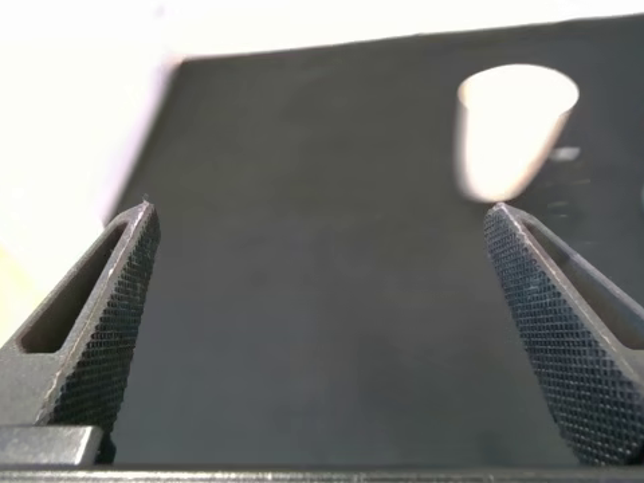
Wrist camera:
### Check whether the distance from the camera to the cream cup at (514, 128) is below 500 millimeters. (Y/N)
Y

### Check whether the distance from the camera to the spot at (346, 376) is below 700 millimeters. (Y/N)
Y

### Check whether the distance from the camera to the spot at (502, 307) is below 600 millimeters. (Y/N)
Y

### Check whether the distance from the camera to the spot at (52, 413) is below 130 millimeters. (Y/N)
Y

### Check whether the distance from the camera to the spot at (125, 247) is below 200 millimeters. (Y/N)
Y

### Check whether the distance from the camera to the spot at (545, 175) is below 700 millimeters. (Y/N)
Y

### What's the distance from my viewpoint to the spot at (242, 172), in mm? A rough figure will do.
497 millimeters

